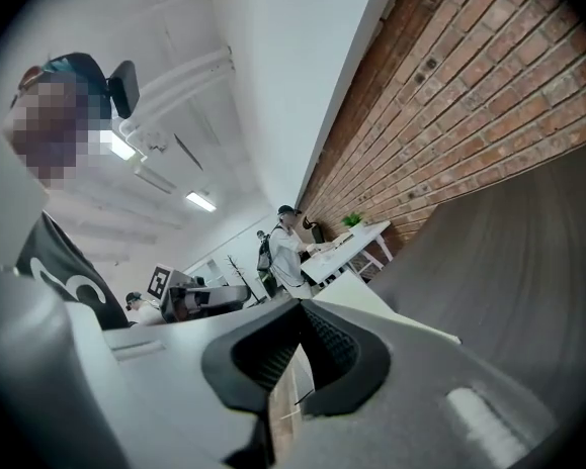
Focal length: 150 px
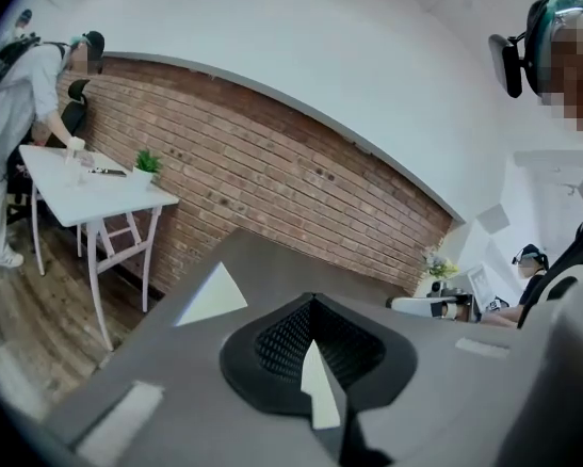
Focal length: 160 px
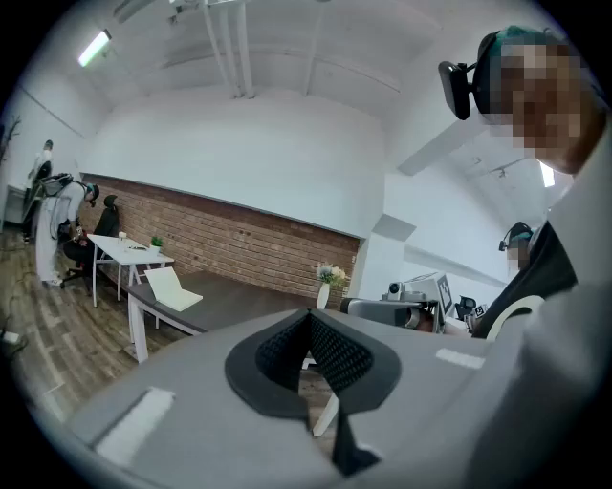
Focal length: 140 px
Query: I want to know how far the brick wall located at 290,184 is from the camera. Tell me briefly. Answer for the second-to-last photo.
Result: 0.78 m, roughly.
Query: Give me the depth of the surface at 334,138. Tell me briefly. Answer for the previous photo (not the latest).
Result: 0.72 m from the camera.
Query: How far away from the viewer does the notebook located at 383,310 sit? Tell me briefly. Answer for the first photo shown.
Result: The depth is 0.26 m.
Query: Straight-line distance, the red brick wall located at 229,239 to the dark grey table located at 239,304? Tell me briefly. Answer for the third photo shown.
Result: Around 0.65 m.
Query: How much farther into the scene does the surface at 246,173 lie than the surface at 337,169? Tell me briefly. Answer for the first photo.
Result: 2.39 m, approximately.
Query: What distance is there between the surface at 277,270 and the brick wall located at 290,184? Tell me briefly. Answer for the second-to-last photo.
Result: 0.42 m
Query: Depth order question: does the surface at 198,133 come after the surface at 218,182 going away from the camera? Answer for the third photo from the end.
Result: no
